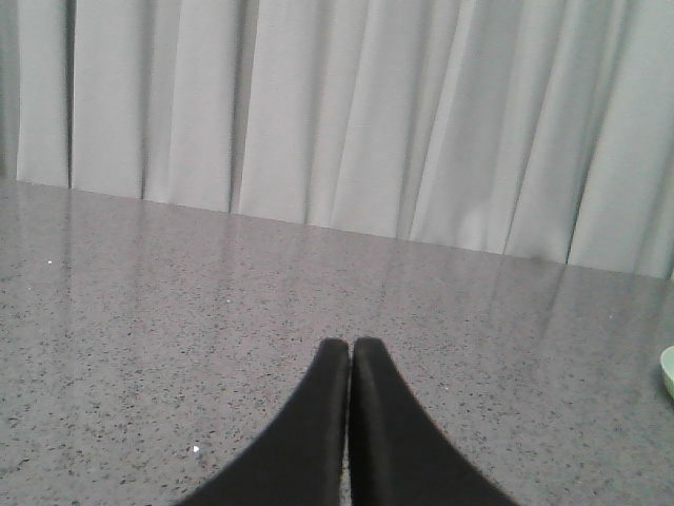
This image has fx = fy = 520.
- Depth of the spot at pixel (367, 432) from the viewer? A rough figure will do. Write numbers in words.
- eight centimetres
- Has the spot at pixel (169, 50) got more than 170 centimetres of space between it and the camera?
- no
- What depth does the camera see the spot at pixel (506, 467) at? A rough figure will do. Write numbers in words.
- thirty-one centimetres
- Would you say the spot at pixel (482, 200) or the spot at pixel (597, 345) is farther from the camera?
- the spot at pixel (482, 200)
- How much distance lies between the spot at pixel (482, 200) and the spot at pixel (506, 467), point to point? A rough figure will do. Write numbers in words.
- fifty-one centimetres
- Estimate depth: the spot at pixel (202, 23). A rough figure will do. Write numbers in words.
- seventy centimetres
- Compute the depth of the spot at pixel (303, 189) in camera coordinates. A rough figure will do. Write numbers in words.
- seventy-seven centimetres
